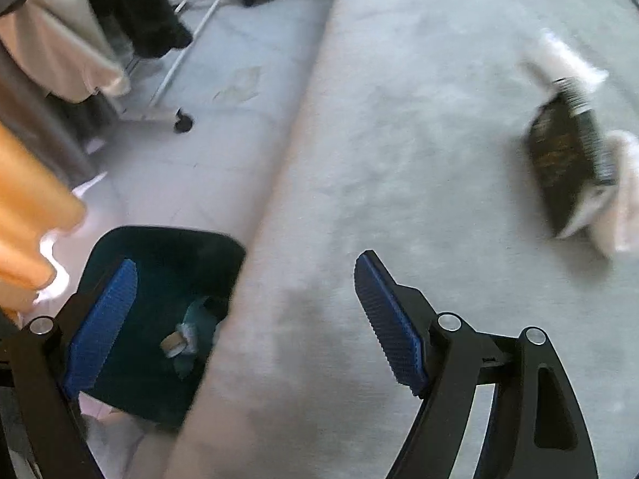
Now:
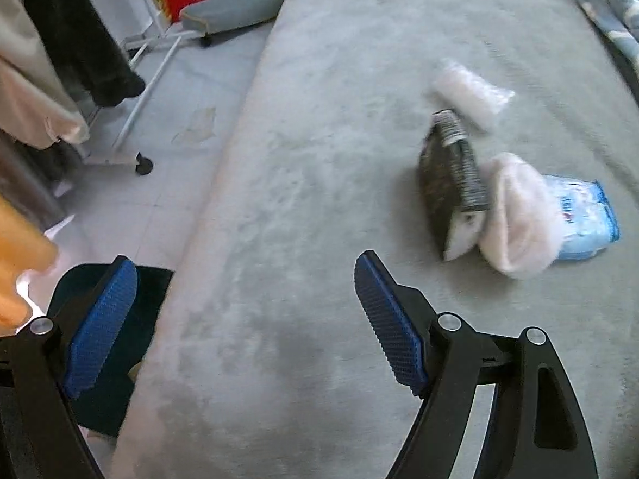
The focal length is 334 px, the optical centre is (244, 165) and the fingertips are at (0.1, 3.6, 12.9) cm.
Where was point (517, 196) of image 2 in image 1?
[635, 176]
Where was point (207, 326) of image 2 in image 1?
[313, 308]
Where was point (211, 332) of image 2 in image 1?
[319, 316]
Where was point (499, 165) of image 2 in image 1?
[619, 142]
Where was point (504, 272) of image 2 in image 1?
[612, 253]
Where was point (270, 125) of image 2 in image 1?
[366, 77]
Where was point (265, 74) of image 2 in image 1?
[345, 24]
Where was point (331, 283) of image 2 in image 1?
[457, 257]
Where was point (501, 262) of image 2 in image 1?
[614, 242]
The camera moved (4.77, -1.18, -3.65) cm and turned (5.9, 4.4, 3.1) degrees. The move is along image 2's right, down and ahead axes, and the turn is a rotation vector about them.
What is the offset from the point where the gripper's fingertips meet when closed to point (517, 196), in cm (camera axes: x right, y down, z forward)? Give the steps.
In image 1: (635, 176)
Lens distortion: too large to triangulate
Depth: about 11.7 cm
Right of the camera: about 12.8 cm
Down from the camera: about 1.5 cm
From the fingertips = (right, down, depth) - fingertips = (12.8, 1.5, 11.7) - (0.1, 3.6, 12.9) = (12.7, -2.1, -1.2) cm
Between the fingers? no
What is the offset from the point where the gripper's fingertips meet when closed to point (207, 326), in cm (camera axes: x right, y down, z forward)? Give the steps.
In image 1: (313, 308)
Lens distortion: too large to triangulate
Depth: about 17.8 cm
Right of the camera: about -2.1 cm
Down from the camera: about 9.4 cm
From the fingertips = (right, down, depth) - fingertips = (-2.1, 9.4, 17.8) - (0.1, 3.6, 12.9) = (-2.2, 5.8, 4.9) cm
Between the fingers? no
